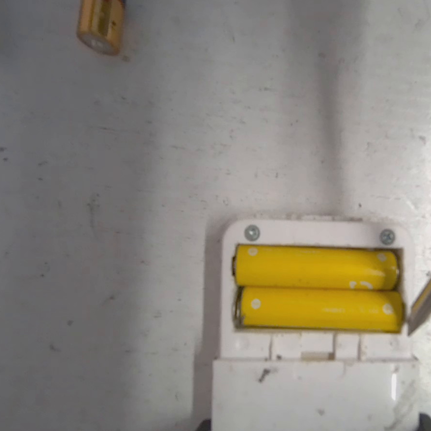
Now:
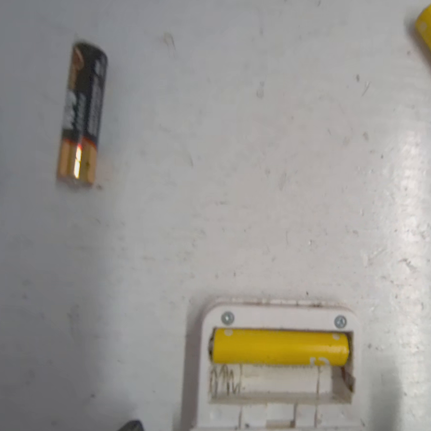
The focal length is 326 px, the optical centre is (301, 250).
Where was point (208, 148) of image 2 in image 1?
[253, 22]
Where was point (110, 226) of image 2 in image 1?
[136, 106]
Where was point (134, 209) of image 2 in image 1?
[164, 88]
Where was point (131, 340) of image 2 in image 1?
[154, 238]
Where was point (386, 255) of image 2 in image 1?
out of view
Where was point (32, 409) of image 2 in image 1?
[45, 302]
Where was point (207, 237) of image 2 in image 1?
[246, 128]
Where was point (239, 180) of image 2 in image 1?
[287, 64]
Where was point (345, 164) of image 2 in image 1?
[417, 54]
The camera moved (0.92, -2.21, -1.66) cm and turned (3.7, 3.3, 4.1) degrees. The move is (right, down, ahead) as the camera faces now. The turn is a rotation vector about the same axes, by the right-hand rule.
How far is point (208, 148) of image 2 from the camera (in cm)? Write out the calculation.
In image 1: (253, 22)
Lens distortion: small, but non-square pixels can throw off triangulation
Depth ≈ 11.7 cm
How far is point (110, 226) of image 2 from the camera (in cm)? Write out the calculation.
In image 1: (136, 106)
Lens distortion: small, but non-square pixels can throw off triangulation
Depth ≈ 11.1 cm
